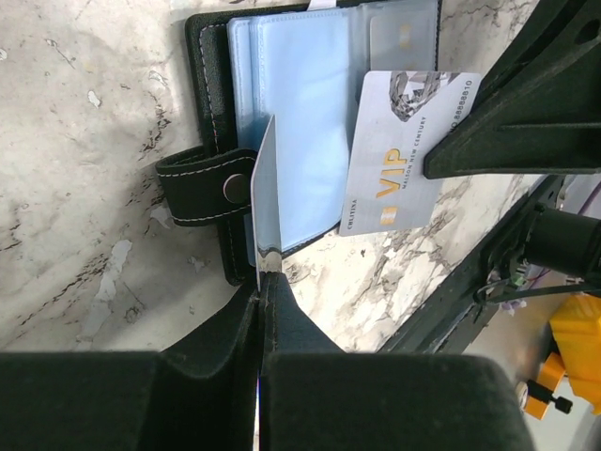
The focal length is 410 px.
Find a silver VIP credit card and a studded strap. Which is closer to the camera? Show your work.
Silver VIP credit card: pixel (408, 150), depth ≈ 19.8 cm
Studded strap: pixel (236, 188), depth ≈ 13.8 cm
Compare the depths: 13.8 < 19.8
Closer to the camera: studded strap
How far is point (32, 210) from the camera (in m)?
0.116
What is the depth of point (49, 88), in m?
0.110
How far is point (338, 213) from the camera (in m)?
0.202
